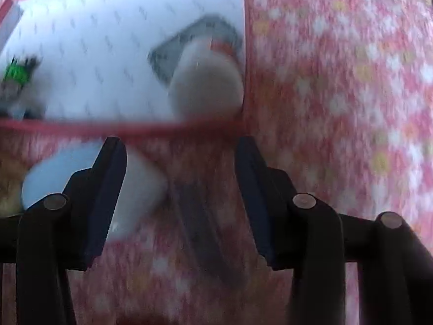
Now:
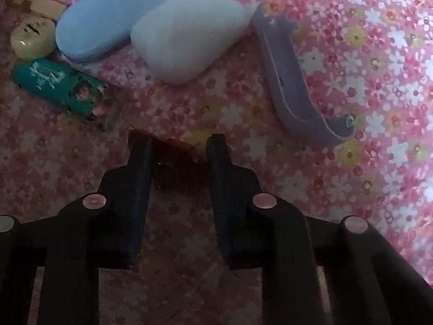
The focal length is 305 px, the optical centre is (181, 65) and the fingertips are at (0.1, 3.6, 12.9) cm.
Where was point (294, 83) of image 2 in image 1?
[206, 239]
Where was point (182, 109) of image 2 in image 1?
[124, 259]
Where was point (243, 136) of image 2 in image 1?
[170, 280]
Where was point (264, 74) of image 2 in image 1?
[181, 232]
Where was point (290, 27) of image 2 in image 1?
[201, 190]
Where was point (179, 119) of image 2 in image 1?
[123, 268]
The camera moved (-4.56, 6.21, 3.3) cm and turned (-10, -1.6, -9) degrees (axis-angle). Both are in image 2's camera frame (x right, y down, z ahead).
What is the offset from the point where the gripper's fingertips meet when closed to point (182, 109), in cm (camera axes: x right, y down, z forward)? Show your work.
Match in image 1: (124, 259)
Lens distortion: too large to triangulate
Depth ≈ 14.2 cm
Right of the camera = (x − centre x) × depth ÷ focal length = (182 − 181) × 14.2 ÷ 305 = 0.0 cm
Down from the camera = (y − centre y) × depth ÷ focal length = (109 − 65) × 14.2 ÷ 305 = 2.0 cm
Offset = (right, down, depth) − fingertips = (0.0, 2.0, 14.2) − (0.1, 3.6, 12.9) = (-0.1, -1.6, 1.3) cm
Between the fingers? no
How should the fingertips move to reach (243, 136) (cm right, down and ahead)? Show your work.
Match in image 1: (170, 280)
Lens distortion: too large to triangulate
Depth ≈ 12.9 cm
Right of the camera = (x − centre x) × depth ÷ focal length = (243 − 181) × 12.9 ÷ 305 = 2.6 cm
Down from the camera = (y − centre y) × depth ÷ focal length = (136 − 65) × 12.9 ÷ 305 = 3.0 cm
Offset = (right, down, depth) − fingertips = (2.6, 3.0, 12.9) − (0.1, 3.6, 12.9) = (2.5, -0.6, 0.0) cm
Between the fingers? maybe
